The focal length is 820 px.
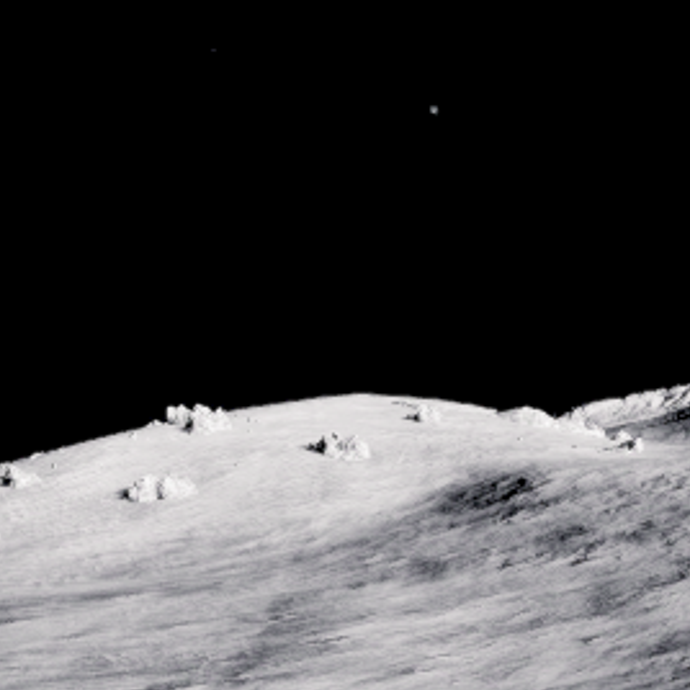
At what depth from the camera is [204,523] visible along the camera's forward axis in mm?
72893

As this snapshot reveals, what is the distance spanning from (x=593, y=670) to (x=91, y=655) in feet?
45.6

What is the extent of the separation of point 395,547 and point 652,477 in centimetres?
1881

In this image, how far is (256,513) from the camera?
7611 cm

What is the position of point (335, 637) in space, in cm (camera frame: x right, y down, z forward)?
(-38, 889, 2412)

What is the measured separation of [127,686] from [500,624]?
10.8 m

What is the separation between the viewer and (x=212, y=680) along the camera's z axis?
19.6 m

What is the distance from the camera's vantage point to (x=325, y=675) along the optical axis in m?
19.5

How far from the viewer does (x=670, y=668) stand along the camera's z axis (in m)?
17.4

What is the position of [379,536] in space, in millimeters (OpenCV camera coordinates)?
(1989, 13628, 56886)

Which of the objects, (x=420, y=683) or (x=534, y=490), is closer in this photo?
(x=420, y=683)

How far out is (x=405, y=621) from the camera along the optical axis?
2563cm

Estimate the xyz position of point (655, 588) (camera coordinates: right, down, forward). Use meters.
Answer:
(8.84, 7.48, 25.98)

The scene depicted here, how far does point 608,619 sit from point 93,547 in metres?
53.4

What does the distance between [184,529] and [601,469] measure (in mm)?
34436

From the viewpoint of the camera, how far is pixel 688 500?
44722 mm

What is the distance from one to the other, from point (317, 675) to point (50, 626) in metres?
14.1

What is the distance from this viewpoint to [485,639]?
72.8 feet

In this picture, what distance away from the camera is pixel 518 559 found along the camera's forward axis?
36.3 metres

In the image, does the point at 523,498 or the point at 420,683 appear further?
the point at 523,498
